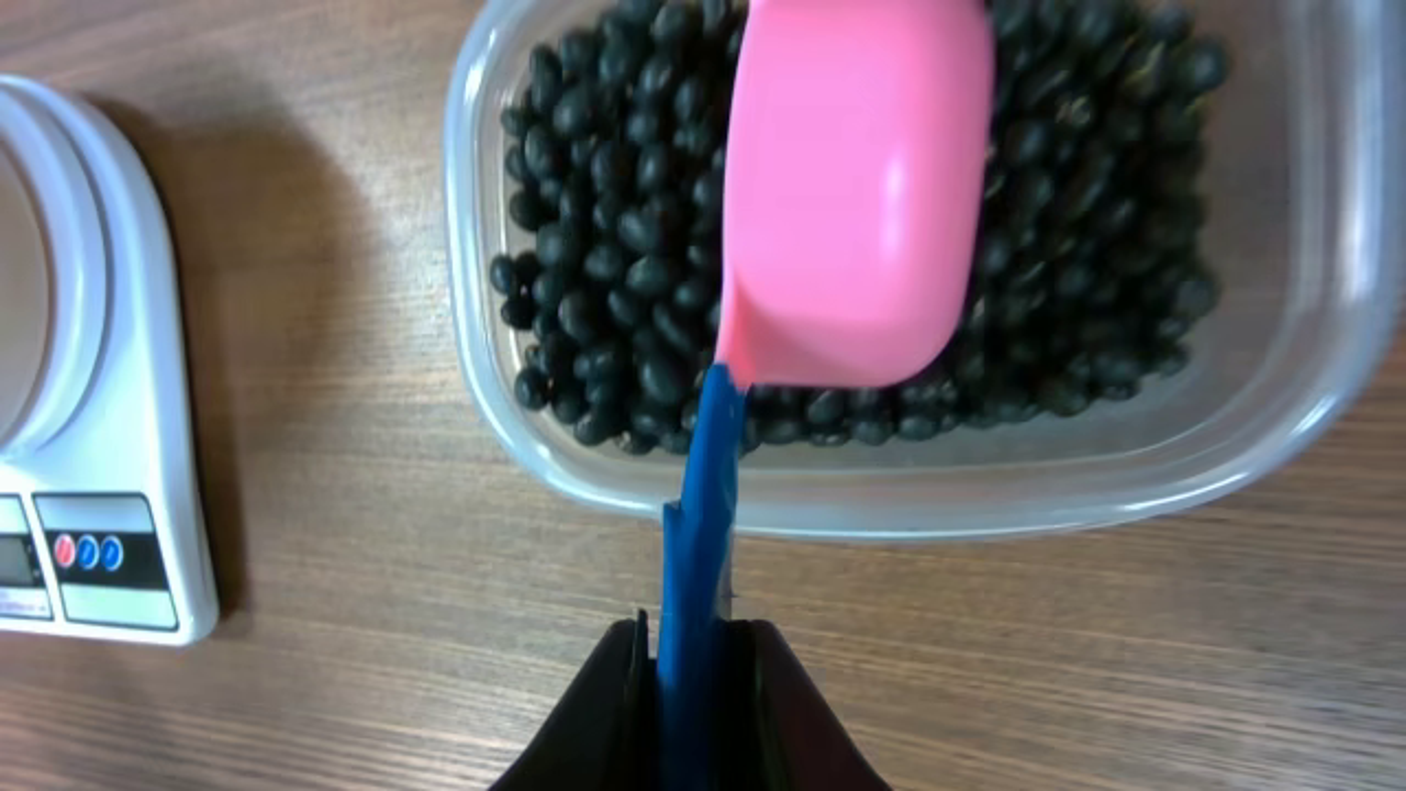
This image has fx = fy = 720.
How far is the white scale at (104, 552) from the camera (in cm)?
27.7
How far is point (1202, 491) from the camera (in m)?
0.11
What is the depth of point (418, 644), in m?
0.25
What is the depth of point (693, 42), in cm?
14.3
